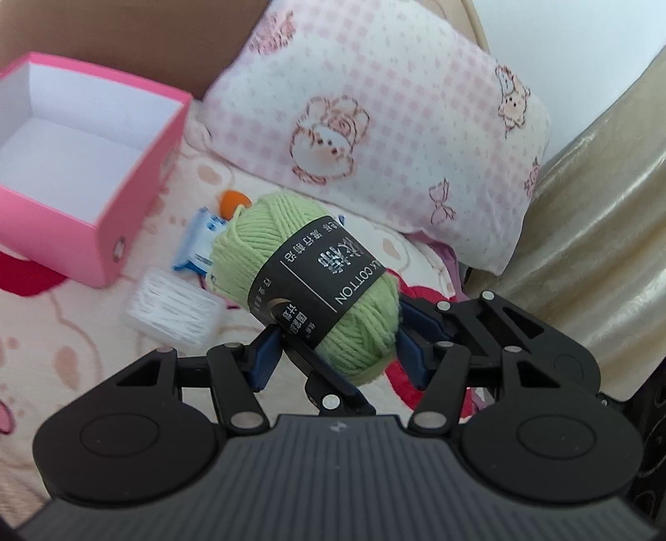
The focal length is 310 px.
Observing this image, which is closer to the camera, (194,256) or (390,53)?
(194,256)

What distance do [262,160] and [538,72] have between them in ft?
2.116

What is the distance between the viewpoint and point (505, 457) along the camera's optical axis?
0.047 metres

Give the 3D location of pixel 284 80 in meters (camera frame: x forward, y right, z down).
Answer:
(0.375, -0.069, -0.264)

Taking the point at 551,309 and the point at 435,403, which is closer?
the point at 435,403

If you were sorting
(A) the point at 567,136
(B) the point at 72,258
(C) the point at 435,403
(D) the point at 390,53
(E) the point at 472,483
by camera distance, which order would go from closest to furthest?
(E) the point at 472,483, (C) the point at 435,403, (B) the point at 72,258, (D) the point at 390,53, (A) the point at 567,136

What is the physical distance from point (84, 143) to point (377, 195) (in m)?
0.447

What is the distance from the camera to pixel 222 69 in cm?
39.2

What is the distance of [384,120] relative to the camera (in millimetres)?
426

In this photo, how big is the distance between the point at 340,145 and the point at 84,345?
0.400 meters

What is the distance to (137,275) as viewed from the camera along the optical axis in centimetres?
27.4

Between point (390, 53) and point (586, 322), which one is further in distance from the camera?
point (586, 322)

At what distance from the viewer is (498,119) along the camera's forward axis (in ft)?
1.485

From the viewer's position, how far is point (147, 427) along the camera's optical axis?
0.054 meters

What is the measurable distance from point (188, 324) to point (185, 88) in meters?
0.395

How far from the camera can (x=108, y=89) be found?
0.254m

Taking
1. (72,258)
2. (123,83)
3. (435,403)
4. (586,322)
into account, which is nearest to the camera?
(435,403)

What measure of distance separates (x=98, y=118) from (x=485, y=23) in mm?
696

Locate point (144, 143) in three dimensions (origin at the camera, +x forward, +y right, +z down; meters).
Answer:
(0.329, -0.248, -0.163)

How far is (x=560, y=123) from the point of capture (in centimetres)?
58.3

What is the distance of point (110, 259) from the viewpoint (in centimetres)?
22.0

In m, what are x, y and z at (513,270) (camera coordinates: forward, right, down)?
(0.747, 0.488, 0.004)

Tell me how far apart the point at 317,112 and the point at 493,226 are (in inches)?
15.16
